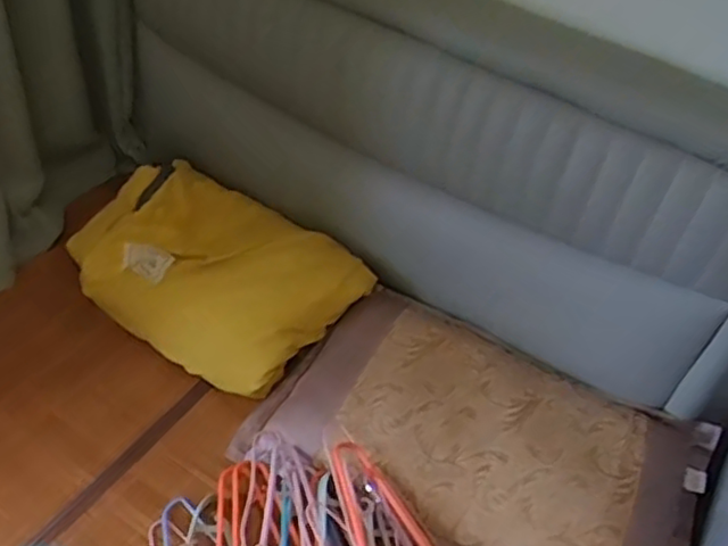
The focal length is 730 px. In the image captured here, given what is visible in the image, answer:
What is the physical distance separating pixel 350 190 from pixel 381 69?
0.255 metres

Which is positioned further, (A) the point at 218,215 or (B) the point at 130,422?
(A) the point at 218,215

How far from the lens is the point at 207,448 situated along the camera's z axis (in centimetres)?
122.5

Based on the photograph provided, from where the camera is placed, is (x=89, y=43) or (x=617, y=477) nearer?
(x=617, y=477)

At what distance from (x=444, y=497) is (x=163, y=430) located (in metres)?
0.481

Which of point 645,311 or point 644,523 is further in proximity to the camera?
point 645,311

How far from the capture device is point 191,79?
139.6 centimetres

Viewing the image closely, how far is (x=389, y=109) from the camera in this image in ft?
4.058

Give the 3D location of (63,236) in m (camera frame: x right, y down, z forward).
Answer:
(-0.629, -0.077, 1.519)

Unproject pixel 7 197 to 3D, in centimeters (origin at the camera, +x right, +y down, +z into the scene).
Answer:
(-68.7, -14.6, 140.1)

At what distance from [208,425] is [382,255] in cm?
47.2

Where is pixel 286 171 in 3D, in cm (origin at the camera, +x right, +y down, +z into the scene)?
(-15.1, -19.8, 141.0)

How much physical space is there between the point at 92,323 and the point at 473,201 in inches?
28.98

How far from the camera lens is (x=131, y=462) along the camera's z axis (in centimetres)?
118.4

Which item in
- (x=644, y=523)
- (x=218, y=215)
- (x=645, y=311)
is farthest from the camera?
(x=218, y=215)

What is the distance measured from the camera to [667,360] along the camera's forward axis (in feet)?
4.447

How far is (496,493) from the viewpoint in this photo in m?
1.149

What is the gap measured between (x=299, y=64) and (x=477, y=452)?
740mm

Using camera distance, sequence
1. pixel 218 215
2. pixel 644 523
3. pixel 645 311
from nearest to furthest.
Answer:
1. pixel 644 523
2. pixel 645 311
3. pixel 218 215

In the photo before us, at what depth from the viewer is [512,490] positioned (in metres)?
1.150

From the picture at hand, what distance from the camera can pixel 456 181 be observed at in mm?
1273

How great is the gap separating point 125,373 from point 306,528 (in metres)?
0.454

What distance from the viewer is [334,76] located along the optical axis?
1.274m
